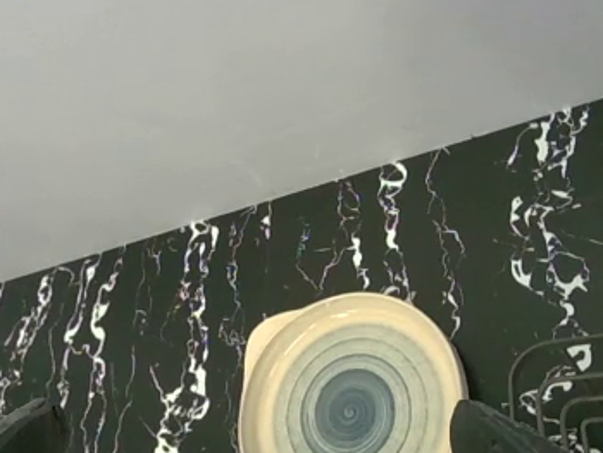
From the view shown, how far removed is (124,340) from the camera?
656 mm

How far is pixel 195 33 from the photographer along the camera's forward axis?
0.49 m

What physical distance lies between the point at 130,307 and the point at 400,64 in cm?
35.9

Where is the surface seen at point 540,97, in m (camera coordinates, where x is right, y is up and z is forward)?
(0.178, 0.096, 0.519)

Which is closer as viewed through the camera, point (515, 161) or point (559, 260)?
point (559, 260)

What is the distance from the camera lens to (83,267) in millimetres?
733

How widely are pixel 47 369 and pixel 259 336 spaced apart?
1.417ft

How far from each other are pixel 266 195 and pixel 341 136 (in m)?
0.12

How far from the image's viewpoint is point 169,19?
1.578 feet

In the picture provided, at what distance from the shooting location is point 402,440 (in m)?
0.46

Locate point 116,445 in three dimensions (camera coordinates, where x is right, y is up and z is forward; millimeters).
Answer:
(-172, -203, 609)

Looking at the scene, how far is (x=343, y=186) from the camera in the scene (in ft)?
1.97

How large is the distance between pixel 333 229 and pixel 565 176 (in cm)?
18.9

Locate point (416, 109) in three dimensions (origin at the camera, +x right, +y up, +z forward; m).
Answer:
(0.090, 0.092, 0.543)

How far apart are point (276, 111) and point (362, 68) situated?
0.273 feet

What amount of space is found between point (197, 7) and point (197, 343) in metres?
0.29

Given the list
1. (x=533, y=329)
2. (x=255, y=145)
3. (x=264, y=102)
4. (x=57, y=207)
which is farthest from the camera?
(x=57, y=207)

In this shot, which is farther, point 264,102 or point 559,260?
point 264,102

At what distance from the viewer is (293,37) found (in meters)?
0.49

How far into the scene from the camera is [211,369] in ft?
1.94

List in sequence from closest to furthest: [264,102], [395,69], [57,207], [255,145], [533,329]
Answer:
[533,329]
[395,69]
[264,102]
[255,145]
[57,207]

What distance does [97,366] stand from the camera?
0.66 metres
